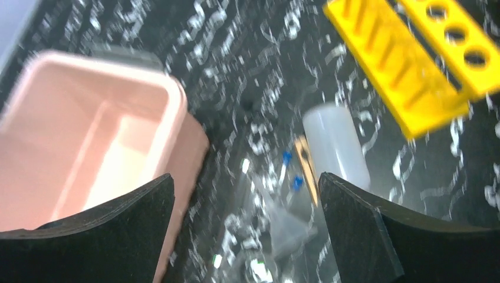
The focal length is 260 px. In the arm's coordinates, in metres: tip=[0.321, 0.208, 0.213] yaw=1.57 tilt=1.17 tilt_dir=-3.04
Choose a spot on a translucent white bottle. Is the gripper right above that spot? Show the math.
Translucent white bottle: pixel (336, 144)
Spot straight below the gripper: (278, 199)
Gap right in the image ≈ 0.075 m
Gap up in the image ≈ 0.055 m
Image right, in the arm's axes = (cos(yaw), sin(yaw)) = (cos(1.57), sin(1.57)) = (0.001, 1.000)
Image up, in the arm's axes = (-sin(yaw), cos(yaw)) = (-1.000, 0.001)
Move = gap right * image right + gap up * image up = 0.075 * (0.001, 1.000) + 0.055 * (-1.000, 0.001) = (-0.055, 0.075) m
Target = tip + move = (0.321, 0.208) + (-0.055, 0.075) = (0.266, 0.283) m
Distance to move = sqrt((-0.055)^2 + 0.075^2) = 0.093 m
Lined up (within 0.02 m)? 0.093 >= 0.02, so no
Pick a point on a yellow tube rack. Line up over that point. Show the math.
Yellow tube rack: pixel (413, 65)
Spot straight below the gripper: (278, 199)
Gap right in the image ≈ 0.183 m
Gap up in the image ≈ 0.163 m
Image right, in the arm's axes = (cos(yaw), sin(yaw)) = (cos(1.57), sin(1.57)) = (0.001, 1.000)
Image up, in the arm's axes = (-sin(yaw), cos(yaw)) = (-1.000, 0.001)
Move = gap right * image right + gap up * image up = 0.183 * (0.001, 1.000) + 0.163 * (-1.000, 0.001) = (-0.163, 0.183) m
Target = tip + move = (0.321, 0.208) + (-0.163, 0.183) = (0.158, 0.391) m
Distance to move = sqrt((-0.163)^2 + 0.183^2) = 0.245 m
Lined up before moving (within 0.02 m)? 0.245 >= 0.02, so no
